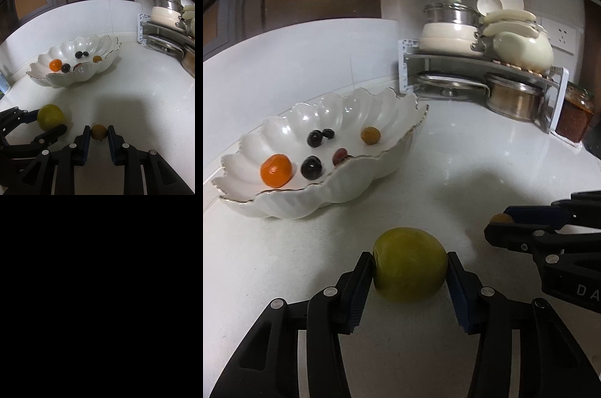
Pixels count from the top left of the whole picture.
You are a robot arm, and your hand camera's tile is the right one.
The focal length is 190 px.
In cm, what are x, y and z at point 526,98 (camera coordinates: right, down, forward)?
(27.1, -22.7, 30.5)

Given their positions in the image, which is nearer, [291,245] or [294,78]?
[291,245]

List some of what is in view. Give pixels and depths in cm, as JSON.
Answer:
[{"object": "green apple", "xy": [410, 265], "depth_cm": 9.0}, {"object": "white bowl", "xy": [362, 180], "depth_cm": 14.7}, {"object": "bench", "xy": [472, 171], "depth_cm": 21.5}]

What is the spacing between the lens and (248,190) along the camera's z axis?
0.175m

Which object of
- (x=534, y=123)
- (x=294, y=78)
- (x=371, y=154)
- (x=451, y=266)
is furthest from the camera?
(x=534, y=123)

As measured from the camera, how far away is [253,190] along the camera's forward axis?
18.2 cm

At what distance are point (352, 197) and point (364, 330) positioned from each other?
0.358ft

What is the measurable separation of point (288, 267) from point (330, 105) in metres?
0.278

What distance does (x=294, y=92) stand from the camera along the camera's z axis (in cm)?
28.5

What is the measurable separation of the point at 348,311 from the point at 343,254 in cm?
8.7

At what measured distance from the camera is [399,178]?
211mm

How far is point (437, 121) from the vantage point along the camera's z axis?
32.8 centimetres

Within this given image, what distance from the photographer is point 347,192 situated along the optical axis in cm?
14.7

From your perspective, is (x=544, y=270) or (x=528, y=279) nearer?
(x=544, y=270)

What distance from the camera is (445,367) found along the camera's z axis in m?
0.082

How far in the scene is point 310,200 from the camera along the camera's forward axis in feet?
0.425

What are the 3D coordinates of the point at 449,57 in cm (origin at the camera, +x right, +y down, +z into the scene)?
(10.0, -31.3, 31.8)

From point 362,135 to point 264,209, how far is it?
16.5cm
